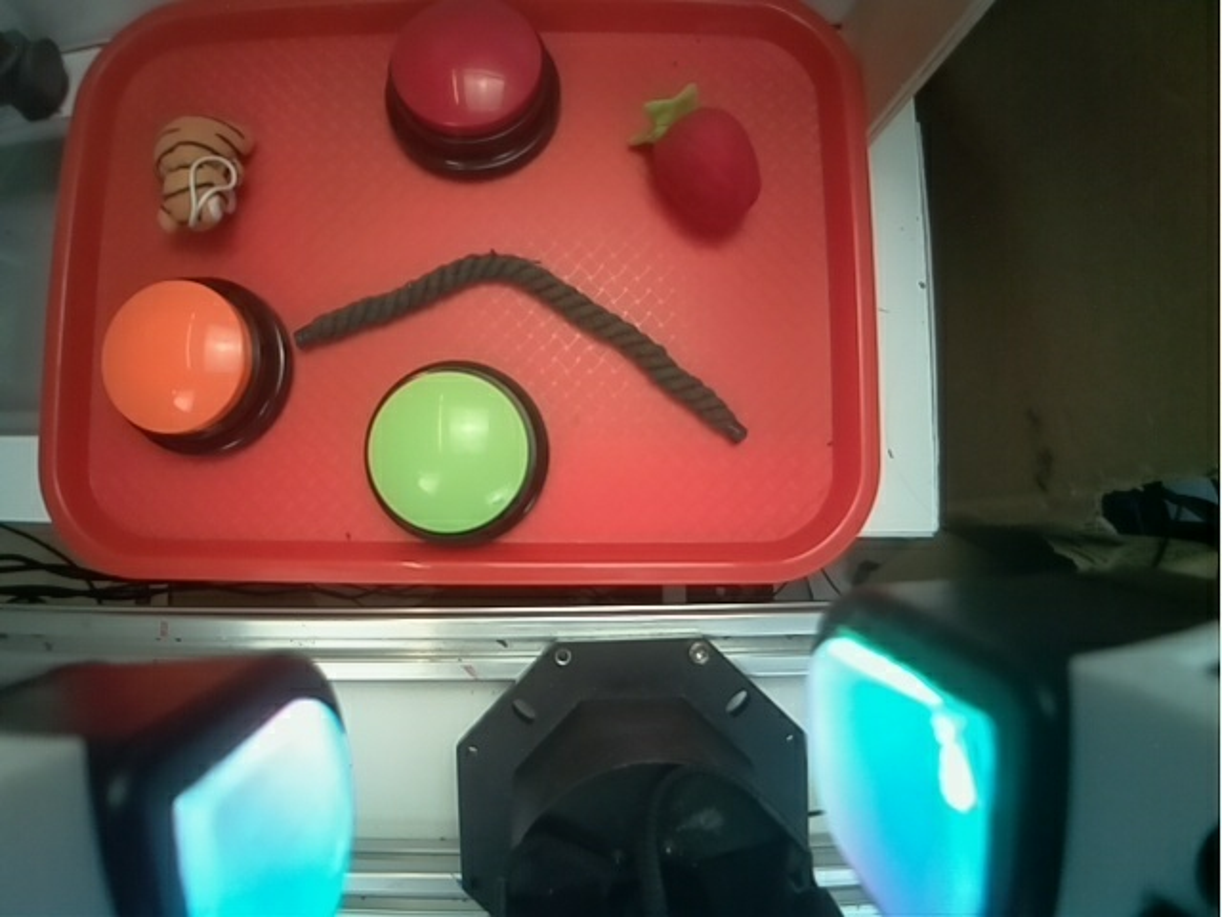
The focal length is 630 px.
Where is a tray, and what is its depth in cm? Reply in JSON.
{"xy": [766, 310], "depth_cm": 31.6}
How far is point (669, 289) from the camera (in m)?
0.316
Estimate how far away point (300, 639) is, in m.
0.307
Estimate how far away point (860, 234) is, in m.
0.310
